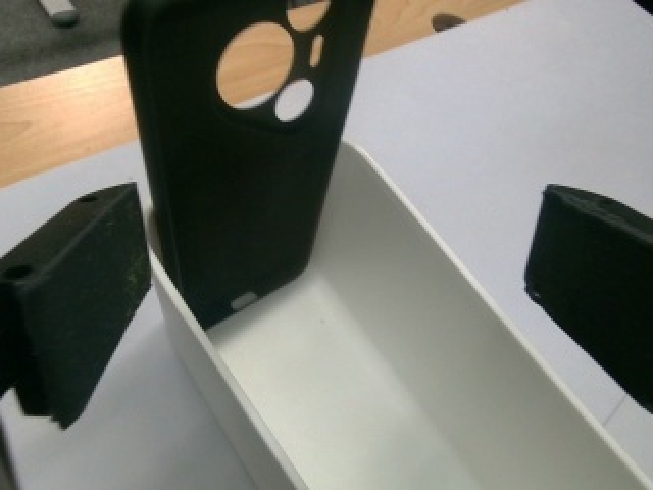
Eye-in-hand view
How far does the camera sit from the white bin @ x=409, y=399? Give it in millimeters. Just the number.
229
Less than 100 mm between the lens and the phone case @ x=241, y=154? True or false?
False
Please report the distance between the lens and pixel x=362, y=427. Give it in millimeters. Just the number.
219
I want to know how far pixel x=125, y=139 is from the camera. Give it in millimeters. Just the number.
300
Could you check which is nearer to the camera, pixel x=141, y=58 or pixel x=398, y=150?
pixel x=141, y=58
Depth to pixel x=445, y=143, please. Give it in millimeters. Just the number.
343
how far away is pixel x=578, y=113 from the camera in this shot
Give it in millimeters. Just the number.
406
